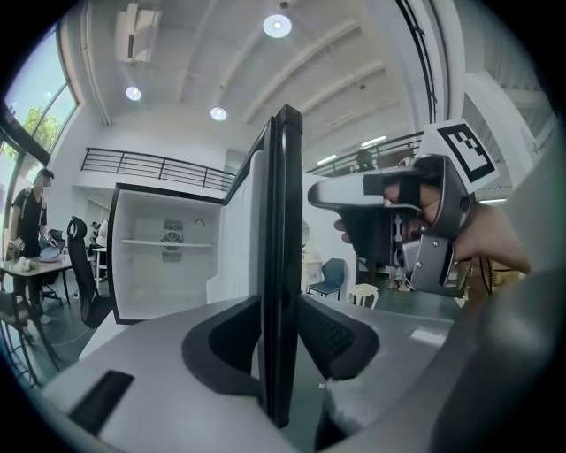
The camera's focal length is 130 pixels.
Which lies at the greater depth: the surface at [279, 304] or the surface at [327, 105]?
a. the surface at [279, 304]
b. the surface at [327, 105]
b
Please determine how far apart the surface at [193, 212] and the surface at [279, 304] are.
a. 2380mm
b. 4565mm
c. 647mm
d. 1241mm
c
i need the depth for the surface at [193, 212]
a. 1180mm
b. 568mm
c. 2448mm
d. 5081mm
b
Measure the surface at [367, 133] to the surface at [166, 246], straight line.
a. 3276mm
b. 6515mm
b
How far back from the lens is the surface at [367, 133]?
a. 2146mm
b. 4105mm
b
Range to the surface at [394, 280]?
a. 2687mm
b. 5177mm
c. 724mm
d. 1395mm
a
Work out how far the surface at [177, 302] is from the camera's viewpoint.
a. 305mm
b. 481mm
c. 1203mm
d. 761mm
b
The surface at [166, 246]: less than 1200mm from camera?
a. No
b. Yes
b
